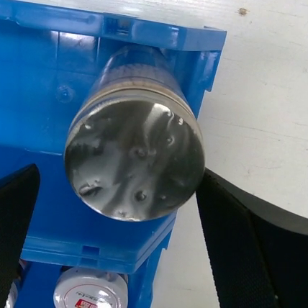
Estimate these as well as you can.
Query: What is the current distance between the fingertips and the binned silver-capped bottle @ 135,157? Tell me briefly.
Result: 0.041 m.
